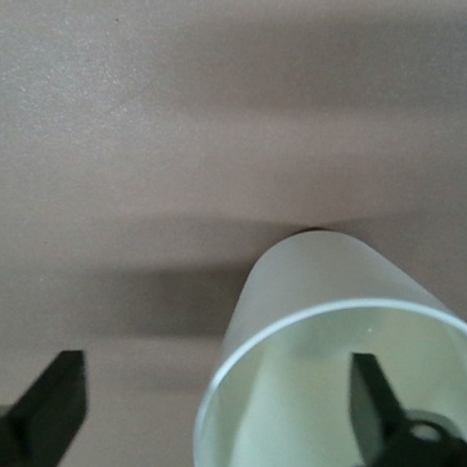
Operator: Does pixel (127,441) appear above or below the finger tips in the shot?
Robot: Pixel (127,441) appears below the finger tips in the shot.
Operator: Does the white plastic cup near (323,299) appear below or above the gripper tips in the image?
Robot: In the image, the white plastic cup near (323,299) is above the gripper tips.
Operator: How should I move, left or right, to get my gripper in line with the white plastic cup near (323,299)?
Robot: Looks like right.
